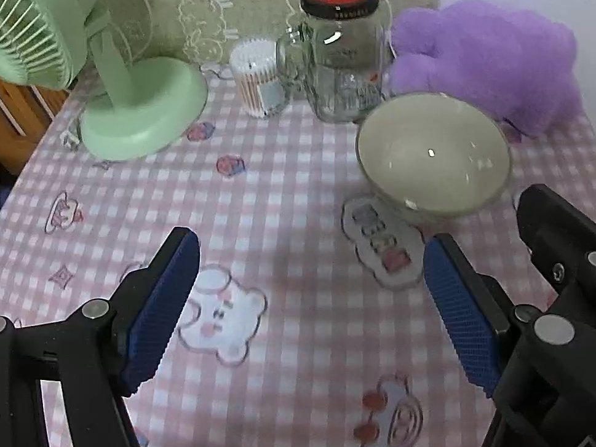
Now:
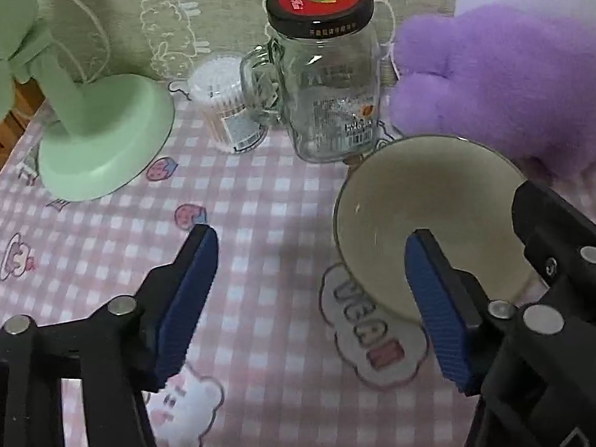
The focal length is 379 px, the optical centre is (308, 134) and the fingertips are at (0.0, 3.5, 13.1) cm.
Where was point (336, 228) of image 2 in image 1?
[352, 168]
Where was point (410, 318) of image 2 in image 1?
[413, 224]
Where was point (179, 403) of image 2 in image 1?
[228, 315]
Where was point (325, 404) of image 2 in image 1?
[351, 304]
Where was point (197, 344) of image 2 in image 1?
[242, 262]
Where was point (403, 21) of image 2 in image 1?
[399, 13]
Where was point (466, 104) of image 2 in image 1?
[450, 76]
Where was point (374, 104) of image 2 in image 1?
[378, 76]
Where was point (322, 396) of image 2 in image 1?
[348, 298]
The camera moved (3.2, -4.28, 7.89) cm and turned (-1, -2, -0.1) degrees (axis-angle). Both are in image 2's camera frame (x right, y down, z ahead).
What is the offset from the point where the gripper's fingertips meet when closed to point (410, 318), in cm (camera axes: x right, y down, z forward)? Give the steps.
In image 1: (413, 224)
Lens distortion: too large to triangulate
Depth by eye ≈ 16.6 cm
Right of the camera ≈ 5.0 cm
Down from the camera ≈ 9.1 cm
Offset = (right, down, depth) - fingertips = (5.0, 9.1, 16.6) - (0.0, 3.5, 13.1) = (5.0, 5.6, 3.5) cm
Would the fingertips close on that exact spot? no
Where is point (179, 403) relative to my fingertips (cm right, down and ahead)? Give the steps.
In image 1: (228, 315)
Lens distortion: too large to triangulate
Depth by eye ≈ 19.5 cm
Right of the camera ≈ -8.6 cm
Down from the camera ≈ 18.0 cm
Offset = (right, down, depth) - fingertips = (-8.6, 18.0, 19.5) - (0.0, 3.5, 13.1) = (-8.6, 14.5, 6.4) cm
Would the fingertips close on that exact spot? no
